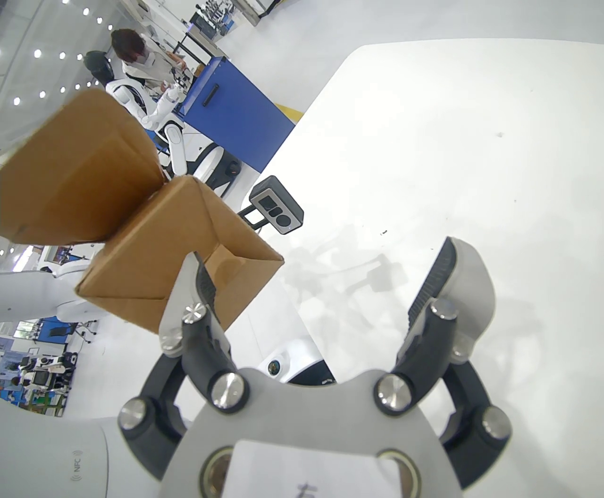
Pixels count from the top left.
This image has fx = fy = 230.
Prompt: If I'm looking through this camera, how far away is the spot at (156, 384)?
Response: around 7 centimeters

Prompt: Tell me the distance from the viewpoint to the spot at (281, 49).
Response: around 346 centimeters

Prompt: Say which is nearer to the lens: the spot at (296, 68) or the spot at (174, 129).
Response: the spot at (174, 129)

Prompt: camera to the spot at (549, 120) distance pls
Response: around 27 centimeters

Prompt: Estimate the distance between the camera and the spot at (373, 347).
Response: around 31 centimeters

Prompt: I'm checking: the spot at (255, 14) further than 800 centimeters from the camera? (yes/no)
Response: no

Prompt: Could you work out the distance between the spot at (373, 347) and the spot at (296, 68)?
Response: around 330 centimeters

